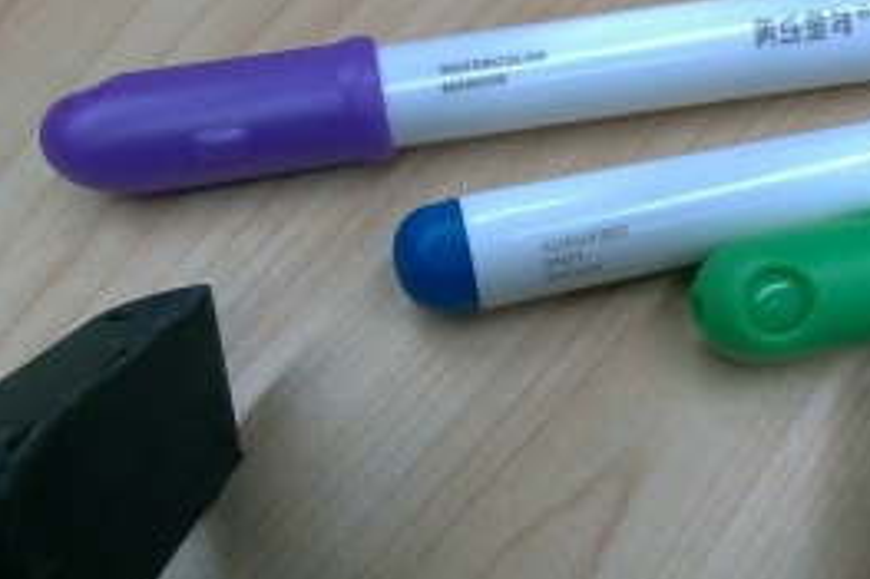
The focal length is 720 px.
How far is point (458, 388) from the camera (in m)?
0.099
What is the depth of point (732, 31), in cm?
10.3
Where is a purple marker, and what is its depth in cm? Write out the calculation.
Location: (239, 117)
Edge pixels: (497, 31), (510, 129)
Span in pixels = √((510 - 497)² + (129 - 31)²) = 99 px
Actual span ≈ 1.4 cm
Depth = focal length × actual span / span in pixels = 720 × 1.4 / 99 = 10.2 cm
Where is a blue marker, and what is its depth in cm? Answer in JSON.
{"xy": [547, 236], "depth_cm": 9.2}
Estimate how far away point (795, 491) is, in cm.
9.4
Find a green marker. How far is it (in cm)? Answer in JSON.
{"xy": [845, 282], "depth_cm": 8.8}
